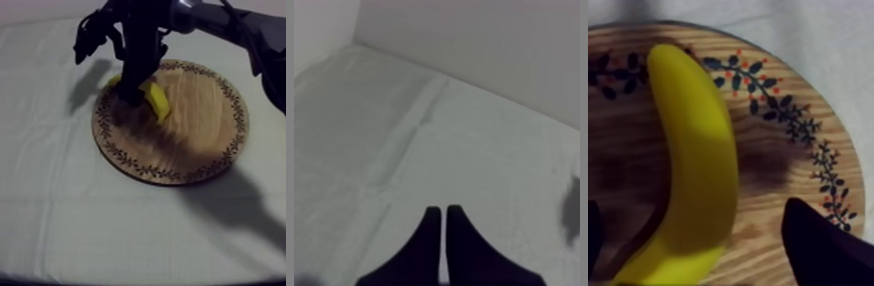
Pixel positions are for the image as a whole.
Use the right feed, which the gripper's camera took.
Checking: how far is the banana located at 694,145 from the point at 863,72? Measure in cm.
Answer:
12.3 cm
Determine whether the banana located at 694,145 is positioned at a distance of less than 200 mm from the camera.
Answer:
Yes
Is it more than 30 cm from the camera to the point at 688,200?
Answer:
No
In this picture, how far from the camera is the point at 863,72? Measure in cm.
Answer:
17.1 cm
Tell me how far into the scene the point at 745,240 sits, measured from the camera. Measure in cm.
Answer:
17.8 cm
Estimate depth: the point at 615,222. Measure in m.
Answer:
0.150 m
